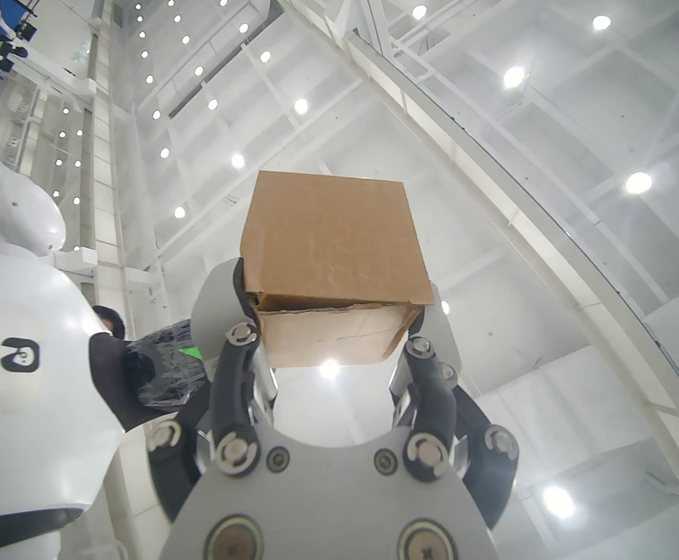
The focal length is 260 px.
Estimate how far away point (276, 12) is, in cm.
427.0
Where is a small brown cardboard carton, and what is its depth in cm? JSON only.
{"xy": [338, 285], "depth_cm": 10.4}
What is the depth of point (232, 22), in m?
4.39
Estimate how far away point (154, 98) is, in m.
4.88
